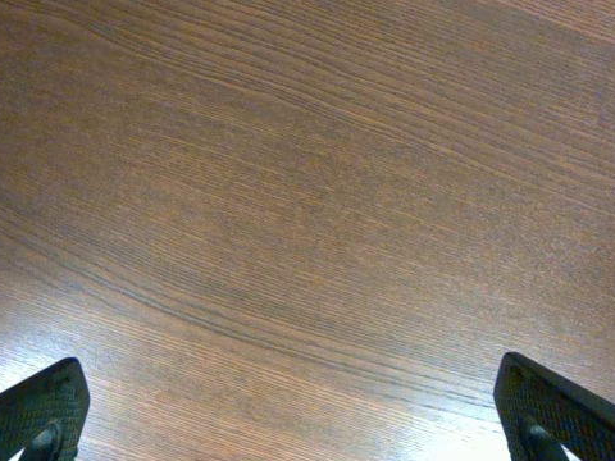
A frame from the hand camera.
Depth-wise, of the point at [547, 409] and the point at [277, 183], the nearer is the point at [547, 409].
Measured from the camera, the point at [228, 41] is 0.272 metres away.
The z-distance from the camera to the point at [411, 439] is 0.297 metres.
A string stretched from the point at [228, 41] to the point at [408, 205] would measure 0.161 metres.
The segment joining the point at [277, 183] and the point at [454, 370] has a length of 0.179 metres.
The point at [408, 205] lies at roughly 0.282 metres from the camera.
From the viewpoint of this photo, the point at [89, 185] is 0.279 metres away.
